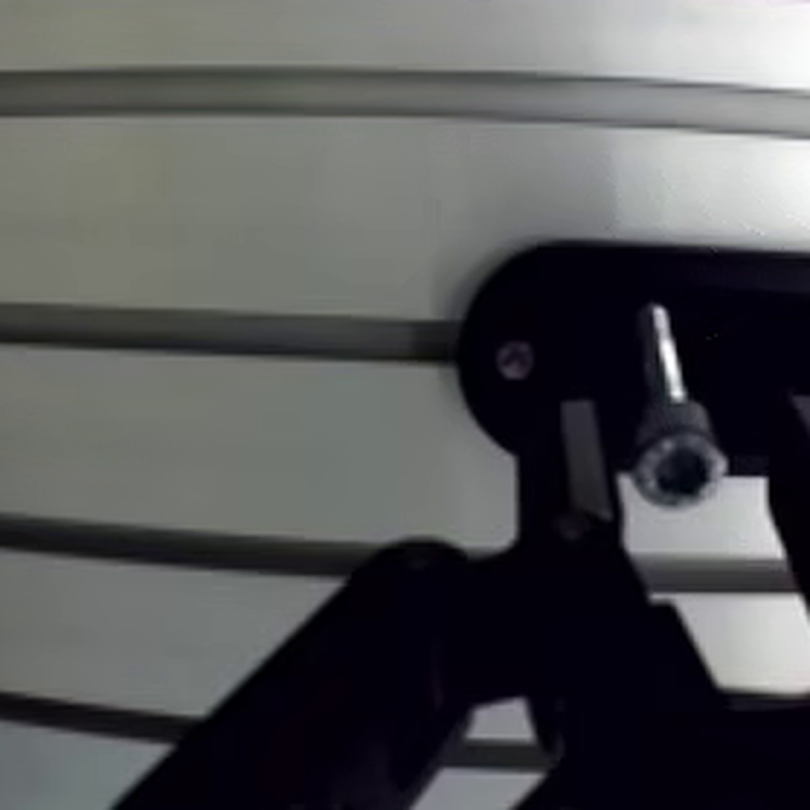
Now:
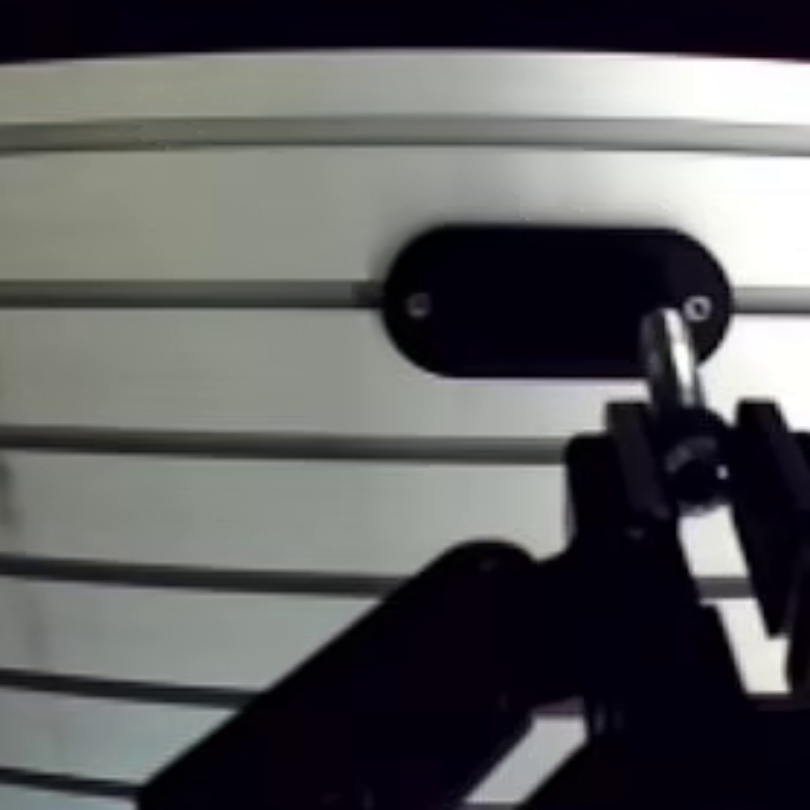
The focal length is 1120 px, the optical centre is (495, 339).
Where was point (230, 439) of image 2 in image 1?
[218, 542]
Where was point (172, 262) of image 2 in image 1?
[140, 282]
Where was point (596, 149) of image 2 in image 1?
[764, 136]
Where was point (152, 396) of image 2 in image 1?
[107, 476]
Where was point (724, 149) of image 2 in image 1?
out of view
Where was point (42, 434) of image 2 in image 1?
out of view
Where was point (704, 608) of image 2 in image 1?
on the gripper
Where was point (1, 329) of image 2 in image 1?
out of view
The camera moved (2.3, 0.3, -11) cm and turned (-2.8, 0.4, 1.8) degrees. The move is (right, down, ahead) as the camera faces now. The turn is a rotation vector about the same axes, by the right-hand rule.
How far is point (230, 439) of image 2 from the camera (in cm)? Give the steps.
In image 1: (218, 542)
Lens distortion: too large to triangulate
Estimated depth ≈ 35.7 cm
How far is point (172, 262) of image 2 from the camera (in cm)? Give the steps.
In image 1: (140, 282)
Lens distortion: too large to triangulate
Estimated depth ≈ 33.4 cm
